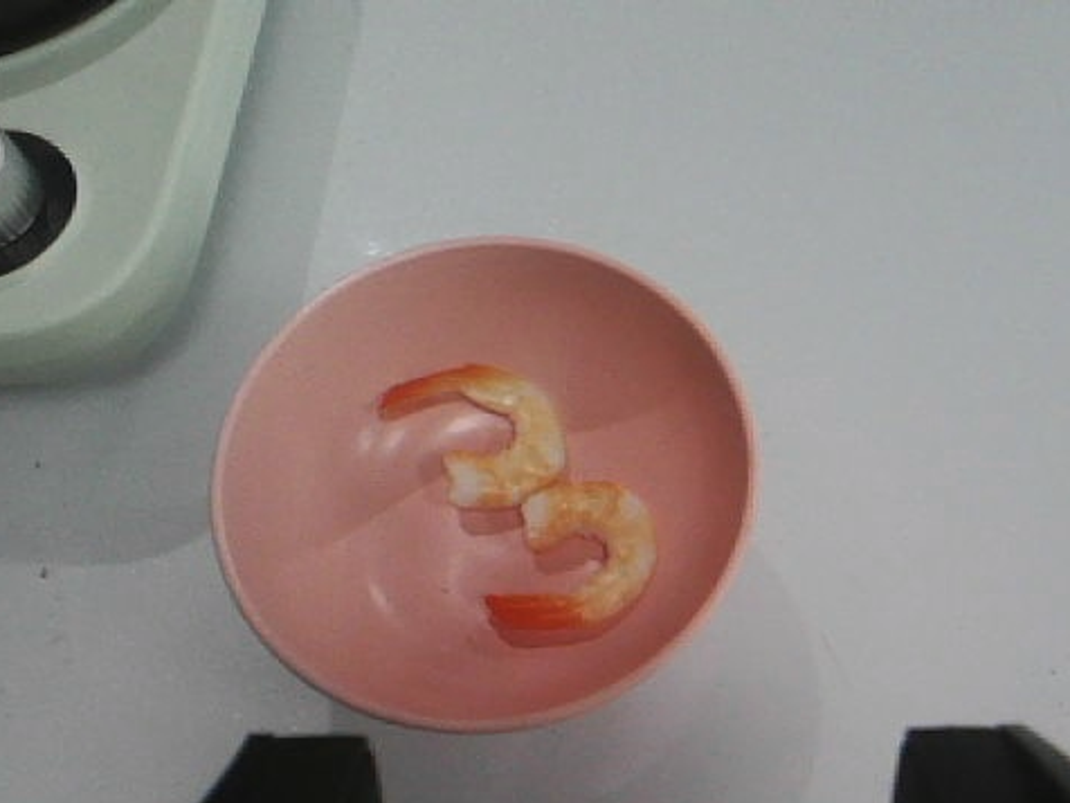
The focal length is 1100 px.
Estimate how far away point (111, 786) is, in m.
0.303
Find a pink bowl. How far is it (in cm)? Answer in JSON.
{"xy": [358, 572], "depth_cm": 31.0}
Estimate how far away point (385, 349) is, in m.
0.312
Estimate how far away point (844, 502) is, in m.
0.334
